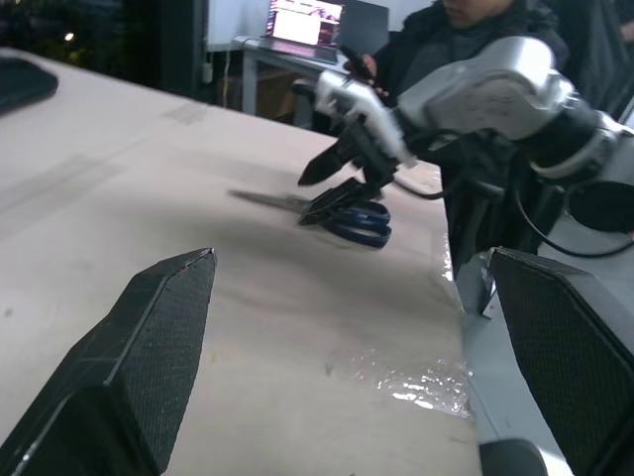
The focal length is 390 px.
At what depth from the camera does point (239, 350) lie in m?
0.252

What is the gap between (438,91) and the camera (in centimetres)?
31.9

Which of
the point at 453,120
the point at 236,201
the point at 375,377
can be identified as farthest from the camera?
the point at 236,201

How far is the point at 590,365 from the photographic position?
64 millimetres

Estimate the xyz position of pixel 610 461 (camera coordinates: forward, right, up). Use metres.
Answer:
(0.061, 0.046, -0.035)

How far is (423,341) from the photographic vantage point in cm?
29.1

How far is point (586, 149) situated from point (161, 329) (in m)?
0.340

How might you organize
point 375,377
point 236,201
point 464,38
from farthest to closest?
1. point 464,38
2. point 236,201
3. point 375,377

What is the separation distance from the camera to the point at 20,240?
29.2 cm

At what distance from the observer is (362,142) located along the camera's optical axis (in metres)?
0.339

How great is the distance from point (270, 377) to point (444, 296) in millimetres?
172

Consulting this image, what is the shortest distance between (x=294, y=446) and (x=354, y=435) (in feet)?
0.113

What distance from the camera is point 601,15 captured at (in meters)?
0.890

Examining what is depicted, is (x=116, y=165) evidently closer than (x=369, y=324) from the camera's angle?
No

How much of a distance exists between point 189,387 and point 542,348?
0.072m

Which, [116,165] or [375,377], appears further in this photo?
[116,165]

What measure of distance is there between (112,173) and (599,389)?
0.436 metres

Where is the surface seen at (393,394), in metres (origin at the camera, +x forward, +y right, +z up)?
(0.248, 0.048, -0.098)

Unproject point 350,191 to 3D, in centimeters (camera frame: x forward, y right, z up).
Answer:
(36.5, 3.0, 4.3)

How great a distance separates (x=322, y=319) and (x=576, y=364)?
0.749 ft

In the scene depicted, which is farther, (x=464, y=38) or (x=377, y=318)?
(x=464, y=38)

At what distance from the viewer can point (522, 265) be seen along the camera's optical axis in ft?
0.284

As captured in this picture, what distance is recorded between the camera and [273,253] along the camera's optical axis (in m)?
0.343
